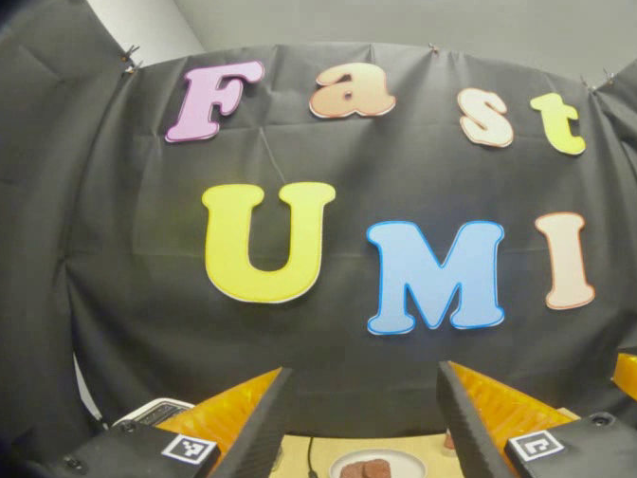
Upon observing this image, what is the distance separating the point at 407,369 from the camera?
664mm

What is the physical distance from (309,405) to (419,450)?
0.321 m

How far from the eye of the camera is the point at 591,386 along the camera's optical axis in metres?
0.561

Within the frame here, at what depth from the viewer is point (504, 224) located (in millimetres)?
699

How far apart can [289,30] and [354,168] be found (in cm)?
187.5

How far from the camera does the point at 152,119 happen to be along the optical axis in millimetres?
852

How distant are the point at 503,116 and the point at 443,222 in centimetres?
52.8

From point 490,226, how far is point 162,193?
0.905 m

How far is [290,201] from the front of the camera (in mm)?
750

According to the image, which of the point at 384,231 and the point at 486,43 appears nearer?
the point at 384,231

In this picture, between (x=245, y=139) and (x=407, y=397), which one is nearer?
(x=407, y=397)

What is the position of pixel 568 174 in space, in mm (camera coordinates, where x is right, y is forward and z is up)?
(805, 718, 240)

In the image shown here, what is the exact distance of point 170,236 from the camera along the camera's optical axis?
75.2cm

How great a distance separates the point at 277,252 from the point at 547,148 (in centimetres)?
93.1

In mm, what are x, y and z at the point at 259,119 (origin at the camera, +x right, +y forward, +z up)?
(-187, 835, 405)

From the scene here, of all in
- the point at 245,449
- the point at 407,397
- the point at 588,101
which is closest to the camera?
the point at 245,449

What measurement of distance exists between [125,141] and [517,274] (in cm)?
129.1

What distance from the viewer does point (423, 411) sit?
648mm

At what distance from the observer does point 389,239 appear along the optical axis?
710 millimetres

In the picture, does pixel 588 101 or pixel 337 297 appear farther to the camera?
pixel 588 101

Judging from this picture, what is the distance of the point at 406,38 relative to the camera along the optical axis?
1656 millimetres

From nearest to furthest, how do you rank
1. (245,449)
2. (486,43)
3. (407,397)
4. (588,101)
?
(245,449)
(407,397)
(588,101)
(486,43)

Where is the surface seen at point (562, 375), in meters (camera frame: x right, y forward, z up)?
(0.706, 0.592, -0.475)
